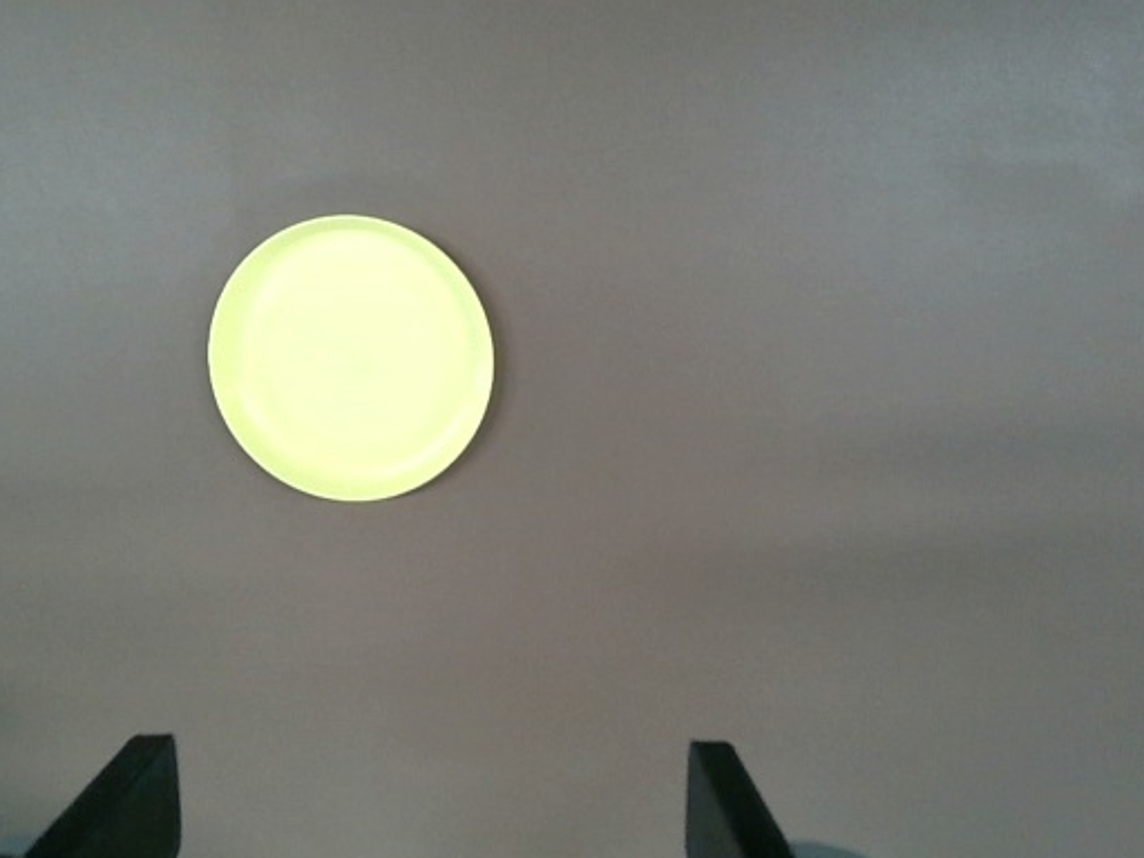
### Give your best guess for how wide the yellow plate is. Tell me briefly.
Probably around 18.5 centimeters.

